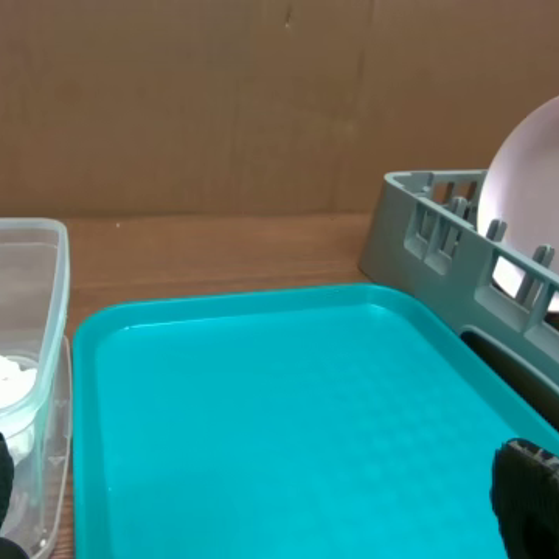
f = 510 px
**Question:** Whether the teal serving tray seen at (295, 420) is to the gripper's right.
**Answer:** Yes.

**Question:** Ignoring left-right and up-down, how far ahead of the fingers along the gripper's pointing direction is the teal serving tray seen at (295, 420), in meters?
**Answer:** Estimated 0.189 m.

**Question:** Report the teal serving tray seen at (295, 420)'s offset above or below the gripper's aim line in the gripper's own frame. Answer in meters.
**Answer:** Move the gripper 0.157 m down.

